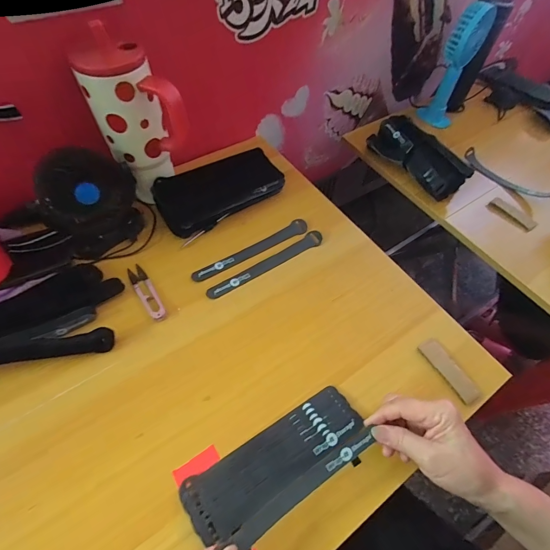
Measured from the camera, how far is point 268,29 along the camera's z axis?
52.4cm

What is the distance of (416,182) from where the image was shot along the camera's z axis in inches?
25.22

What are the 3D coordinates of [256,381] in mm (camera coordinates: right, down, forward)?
(-24, 138, 418)

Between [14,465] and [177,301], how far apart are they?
23.7 centimetres

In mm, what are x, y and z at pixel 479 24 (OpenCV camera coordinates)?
(369, -451, 582)

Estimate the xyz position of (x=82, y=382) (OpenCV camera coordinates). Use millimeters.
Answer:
(-224, 126, 386)

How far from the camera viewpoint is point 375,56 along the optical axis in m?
0.676

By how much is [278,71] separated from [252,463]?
623 mm

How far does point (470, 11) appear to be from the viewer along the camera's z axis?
1.908ft

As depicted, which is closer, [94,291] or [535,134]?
[94,291]

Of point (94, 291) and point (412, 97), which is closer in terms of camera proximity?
point (94, 291)

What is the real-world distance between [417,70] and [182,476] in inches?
36.60

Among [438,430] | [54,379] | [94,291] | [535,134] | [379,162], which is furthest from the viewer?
[535,134]

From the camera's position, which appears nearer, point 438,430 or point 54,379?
point 438,430

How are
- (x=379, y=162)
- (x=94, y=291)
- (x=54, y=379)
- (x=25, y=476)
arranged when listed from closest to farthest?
(x=25, y=476) < (x=54, y=379) < (x=94, y=291) < (x=379, y=162)

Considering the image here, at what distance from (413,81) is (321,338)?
2.356 feet

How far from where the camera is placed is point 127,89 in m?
0.402

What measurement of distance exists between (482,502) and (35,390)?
47.3 centimetres

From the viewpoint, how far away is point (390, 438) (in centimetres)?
32.2

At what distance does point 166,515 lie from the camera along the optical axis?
330mm

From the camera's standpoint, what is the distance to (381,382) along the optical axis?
40.6cm

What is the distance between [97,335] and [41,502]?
17.1 centimetres

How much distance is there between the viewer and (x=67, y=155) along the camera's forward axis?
0.418 meters
